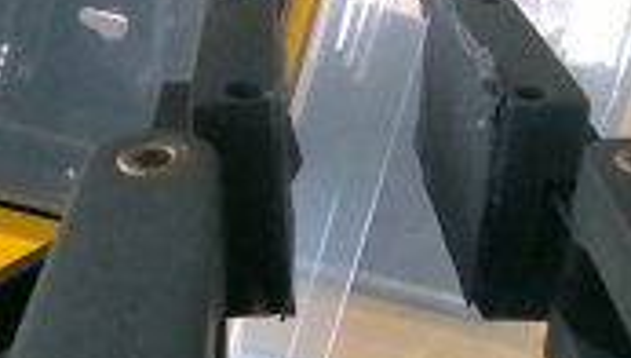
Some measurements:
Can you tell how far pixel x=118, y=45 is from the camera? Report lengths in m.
0.169 m.
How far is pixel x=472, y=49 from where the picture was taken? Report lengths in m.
Somewhere near 0.098 m.
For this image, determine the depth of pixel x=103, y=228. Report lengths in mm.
Close to 71 mm.
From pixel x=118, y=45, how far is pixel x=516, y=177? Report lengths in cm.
About 10.6 cm, straight-line.
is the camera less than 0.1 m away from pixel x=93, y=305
yes
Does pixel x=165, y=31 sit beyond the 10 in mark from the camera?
no
